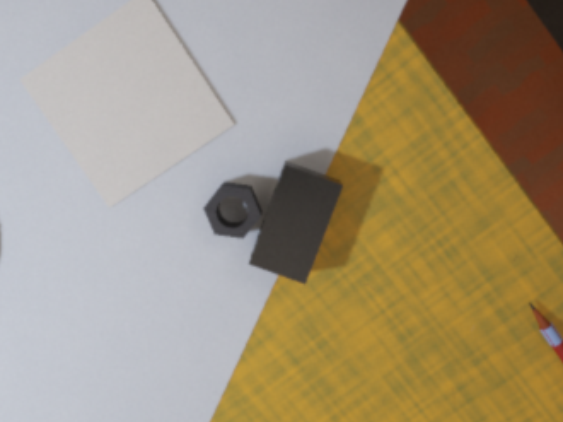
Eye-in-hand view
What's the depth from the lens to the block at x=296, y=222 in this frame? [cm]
34.7
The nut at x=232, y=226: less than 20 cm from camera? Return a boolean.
False
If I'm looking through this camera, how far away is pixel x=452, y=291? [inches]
15.0
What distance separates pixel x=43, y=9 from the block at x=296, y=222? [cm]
20.9
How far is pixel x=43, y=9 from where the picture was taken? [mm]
347
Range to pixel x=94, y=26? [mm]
346
